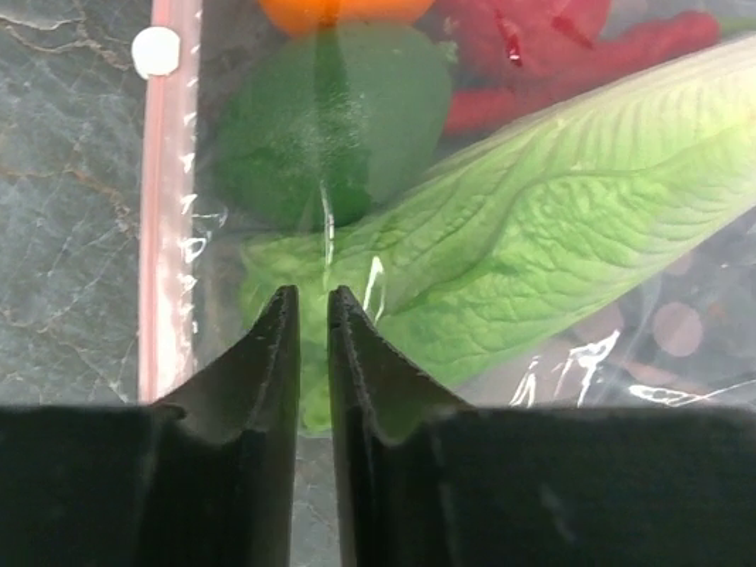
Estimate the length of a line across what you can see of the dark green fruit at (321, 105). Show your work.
True size ~ 6.3 cm
Endpoints: (282, 46), (386, 202)
Apparent size = sqrt((386 - 282)**2 + (202 - 46)**2) = 187 px
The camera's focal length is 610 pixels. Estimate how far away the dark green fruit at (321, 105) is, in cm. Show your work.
Depth = focal length * true size / apparent size = 610 * 6.3 / 187 = 20.6 cm
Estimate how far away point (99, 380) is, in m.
0.225
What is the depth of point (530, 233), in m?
0.201
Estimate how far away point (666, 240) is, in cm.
22.6
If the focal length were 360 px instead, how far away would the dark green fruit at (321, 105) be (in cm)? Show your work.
Depth = focal length * true size / apparent size = 360 * 6.3 / 187 = 12.1 cm
